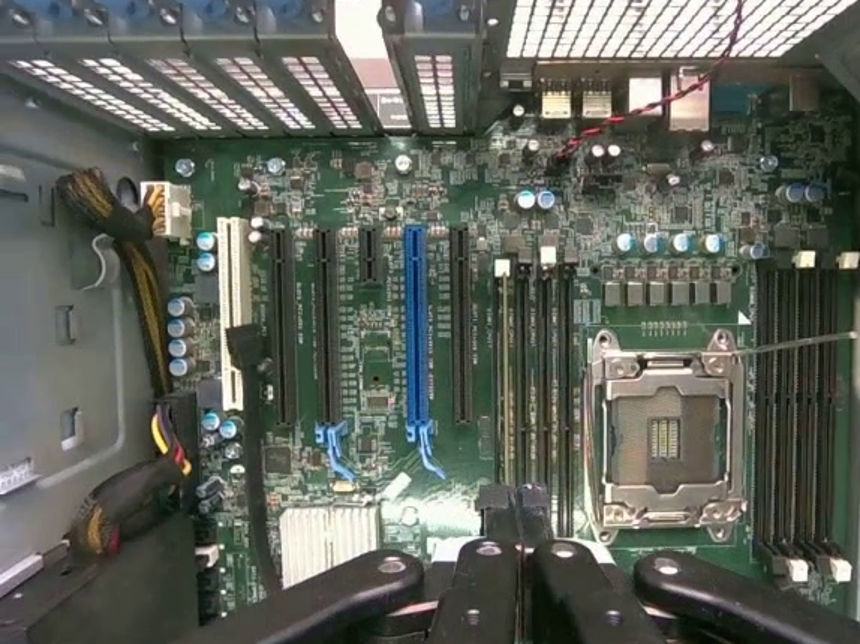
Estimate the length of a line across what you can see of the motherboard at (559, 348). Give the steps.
Actual size ≈ 31.4 cm
Edge pixels: (170, 354), (843, 345)
Size in pixels = √((843 - 170)² + (354 - 345)²) = 673 px
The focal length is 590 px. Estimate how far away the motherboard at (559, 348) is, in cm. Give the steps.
Distance from the camera = focal length · actual size / size in pixels = 590 · 31.4 / 673 = 27.5 cm
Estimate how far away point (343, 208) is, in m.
0.273
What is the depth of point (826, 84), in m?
0.256
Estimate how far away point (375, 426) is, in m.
0.277
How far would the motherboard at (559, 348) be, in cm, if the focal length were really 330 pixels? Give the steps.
Distance from the camera = focal length · actual size / size in pixels = 330 · 31.4 / 673 = 15.4 cm
